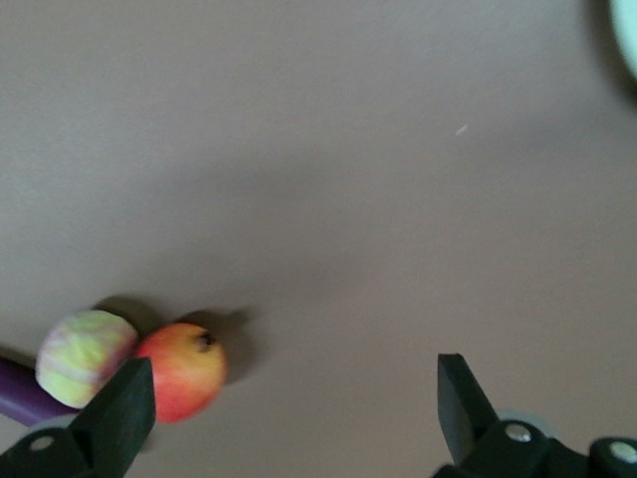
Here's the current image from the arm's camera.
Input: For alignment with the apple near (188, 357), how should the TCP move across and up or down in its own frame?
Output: 3.9 inches to the left, then 3.9 inches down
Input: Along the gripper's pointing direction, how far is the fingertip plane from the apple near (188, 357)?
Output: 8.2 inches
